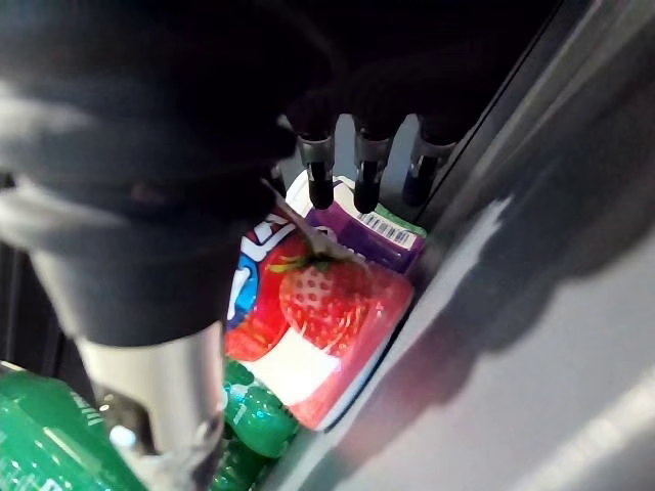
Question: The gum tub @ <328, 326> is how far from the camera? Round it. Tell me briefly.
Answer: Approximately 0.12 metres.

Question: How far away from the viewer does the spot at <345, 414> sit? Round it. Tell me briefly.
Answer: Roughly 0.13 metres.

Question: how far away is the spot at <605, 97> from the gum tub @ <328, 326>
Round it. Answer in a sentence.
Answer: My estimate is 0.10 metres.

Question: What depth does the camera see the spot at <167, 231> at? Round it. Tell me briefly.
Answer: 0.05 metres.

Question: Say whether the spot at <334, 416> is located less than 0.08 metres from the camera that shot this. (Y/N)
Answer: N

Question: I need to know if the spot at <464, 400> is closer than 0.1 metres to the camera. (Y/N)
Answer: Y

